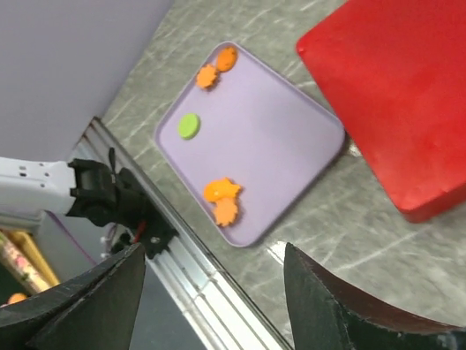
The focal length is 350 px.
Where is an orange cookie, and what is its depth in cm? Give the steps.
Pixel: (227, 57)
Edge pixels: (220, 70), (232, 47)
Apparent span = √((232 - 220)² + (70 - 47)²) = 26 px
Actual span ≈ 4.3 cm
Depth = focal length · actual span / apparent span = 350 · 4.3 / 26 = 57.9 cm
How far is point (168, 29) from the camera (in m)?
0.70
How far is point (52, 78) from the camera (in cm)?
68.3
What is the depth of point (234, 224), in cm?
50.2
